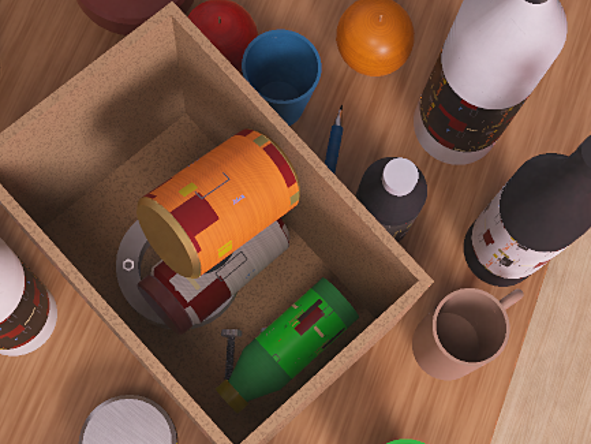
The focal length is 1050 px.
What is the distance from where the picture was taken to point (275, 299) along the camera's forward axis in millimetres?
998

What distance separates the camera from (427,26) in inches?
42.58

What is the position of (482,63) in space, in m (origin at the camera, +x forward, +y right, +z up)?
(0.823, 0.148, 0.125)

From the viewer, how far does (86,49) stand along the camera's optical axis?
1.056 meters

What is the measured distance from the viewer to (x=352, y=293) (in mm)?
999

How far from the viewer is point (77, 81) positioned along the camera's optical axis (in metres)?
0.814

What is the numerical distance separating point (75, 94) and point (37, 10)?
0.921 ft

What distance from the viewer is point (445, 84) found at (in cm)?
90.6

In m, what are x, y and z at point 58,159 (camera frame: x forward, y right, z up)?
(0.897, -0.199, 0.052)

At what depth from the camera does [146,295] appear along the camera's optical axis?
921mm

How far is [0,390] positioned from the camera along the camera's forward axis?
96.8 centimetres

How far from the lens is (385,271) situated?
2.776 feet

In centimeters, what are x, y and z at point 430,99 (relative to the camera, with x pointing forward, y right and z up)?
(96.3, 12.5, 11.3)
